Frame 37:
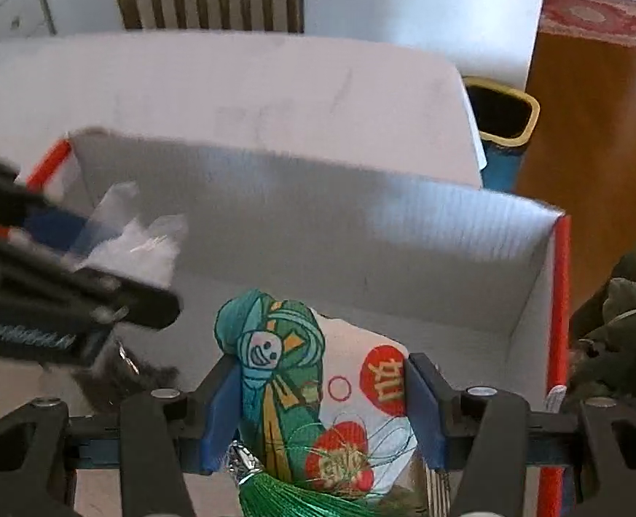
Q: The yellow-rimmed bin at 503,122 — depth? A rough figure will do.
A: About 1242 millimeters from the camera.
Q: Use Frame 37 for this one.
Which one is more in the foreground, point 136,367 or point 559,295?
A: Should be point 559,295.
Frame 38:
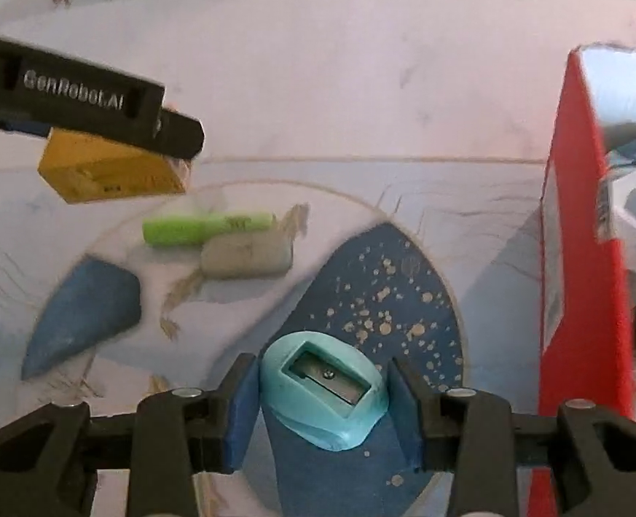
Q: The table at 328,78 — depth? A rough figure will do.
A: That's 409 millimeters.
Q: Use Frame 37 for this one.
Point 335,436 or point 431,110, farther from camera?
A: It's point 431,110.
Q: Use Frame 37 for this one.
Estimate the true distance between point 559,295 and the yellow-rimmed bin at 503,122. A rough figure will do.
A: Somewhere around 1144 millimeters.
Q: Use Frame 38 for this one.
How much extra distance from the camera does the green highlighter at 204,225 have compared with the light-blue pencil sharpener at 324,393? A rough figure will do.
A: 177 millimeters.
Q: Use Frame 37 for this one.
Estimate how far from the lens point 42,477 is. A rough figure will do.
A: Somewhere near 63 millimeters.
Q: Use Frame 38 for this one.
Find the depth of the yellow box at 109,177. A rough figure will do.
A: The yellow box at 109,177 sits about 235 millimeters away.
